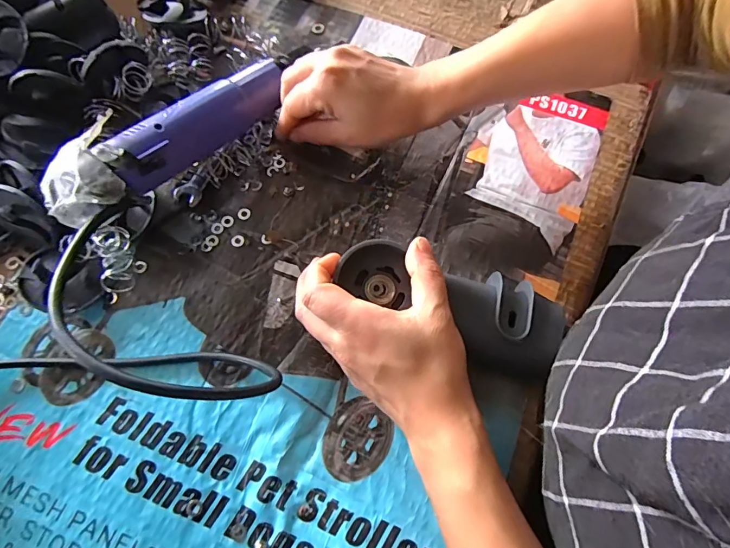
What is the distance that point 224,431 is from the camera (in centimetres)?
30.6

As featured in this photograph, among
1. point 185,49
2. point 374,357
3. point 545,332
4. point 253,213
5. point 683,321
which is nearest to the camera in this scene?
point 683,321

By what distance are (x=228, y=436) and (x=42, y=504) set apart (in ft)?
0.41

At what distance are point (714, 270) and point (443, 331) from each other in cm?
13.4

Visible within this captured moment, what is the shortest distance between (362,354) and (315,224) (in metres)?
0.14

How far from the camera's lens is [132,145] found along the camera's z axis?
295mm

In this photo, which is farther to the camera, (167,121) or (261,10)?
(261,10)

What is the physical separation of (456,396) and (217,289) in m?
0.20

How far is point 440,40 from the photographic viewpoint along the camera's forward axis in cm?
42.3

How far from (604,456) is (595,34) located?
25.8cm

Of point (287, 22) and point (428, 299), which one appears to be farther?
point (287, 22)

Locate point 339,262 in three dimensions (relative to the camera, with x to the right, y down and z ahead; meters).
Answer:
(-0.017, -0.007, 0.291)

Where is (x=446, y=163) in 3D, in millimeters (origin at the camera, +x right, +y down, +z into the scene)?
(72, -99, 386)

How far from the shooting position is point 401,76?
0.31m

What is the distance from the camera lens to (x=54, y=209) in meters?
0.28

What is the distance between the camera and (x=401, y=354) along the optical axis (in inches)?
9.99

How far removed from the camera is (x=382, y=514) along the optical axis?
0.940 ft

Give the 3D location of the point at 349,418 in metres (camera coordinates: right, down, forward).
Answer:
(-0.011, 0.105, 0.313)

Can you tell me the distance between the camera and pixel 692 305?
19.4cm

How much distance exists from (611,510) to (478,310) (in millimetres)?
135

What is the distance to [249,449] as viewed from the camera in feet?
0.99

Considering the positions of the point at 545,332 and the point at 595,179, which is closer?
the point at 545,332

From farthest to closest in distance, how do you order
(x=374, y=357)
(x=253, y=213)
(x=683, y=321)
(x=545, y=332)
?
(x=253, y=213) > (x=545, y=332) > (x=374, y=357) > (x=683, y=321)
